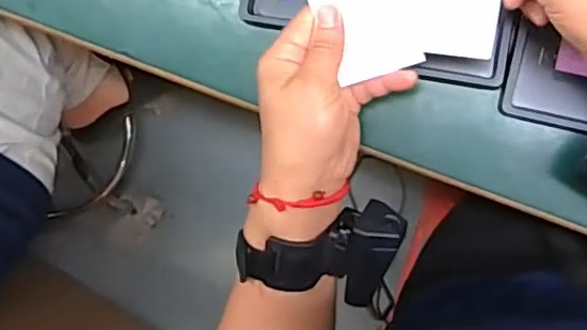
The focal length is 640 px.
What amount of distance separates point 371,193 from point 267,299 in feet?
1.416

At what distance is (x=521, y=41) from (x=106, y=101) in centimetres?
81.2

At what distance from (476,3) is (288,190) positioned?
0.157 metres

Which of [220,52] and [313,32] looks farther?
[220,52]

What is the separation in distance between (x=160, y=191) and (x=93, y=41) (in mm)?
769

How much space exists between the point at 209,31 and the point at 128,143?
0.714 meters

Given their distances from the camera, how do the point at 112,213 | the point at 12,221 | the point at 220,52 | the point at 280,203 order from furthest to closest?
1. the point at 112,213
2. the point at 12,221
3. the point at 220,52
4. the point at 280,203

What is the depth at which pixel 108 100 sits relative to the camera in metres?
1.078

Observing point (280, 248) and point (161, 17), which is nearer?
point (280, 248)

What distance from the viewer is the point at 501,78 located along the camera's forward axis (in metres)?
0.412

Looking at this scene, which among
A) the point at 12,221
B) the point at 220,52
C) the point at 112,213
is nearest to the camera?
the point at 220,52

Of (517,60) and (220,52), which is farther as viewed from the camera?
(220,52)

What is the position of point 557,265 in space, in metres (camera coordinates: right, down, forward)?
(0.211, 0.080, 0.502)

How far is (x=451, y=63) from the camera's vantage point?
0.417m

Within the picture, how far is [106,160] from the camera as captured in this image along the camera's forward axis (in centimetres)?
114.3

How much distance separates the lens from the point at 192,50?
0.470 meters

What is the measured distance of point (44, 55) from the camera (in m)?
0.791

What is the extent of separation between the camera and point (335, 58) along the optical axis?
0.374 meters

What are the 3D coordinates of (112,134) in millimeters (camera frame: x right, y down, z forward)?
(-307, -55, 1130)

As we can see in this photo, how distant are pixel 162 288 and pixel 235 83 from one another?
2.946 feet

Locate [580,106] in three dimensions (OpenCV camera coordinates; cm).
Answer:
(19.1, -3.9, 40.8)

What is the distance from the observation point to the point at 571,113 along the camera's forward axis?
0.408 meters

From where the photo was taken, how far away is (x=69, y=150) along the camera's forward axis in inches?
45.32
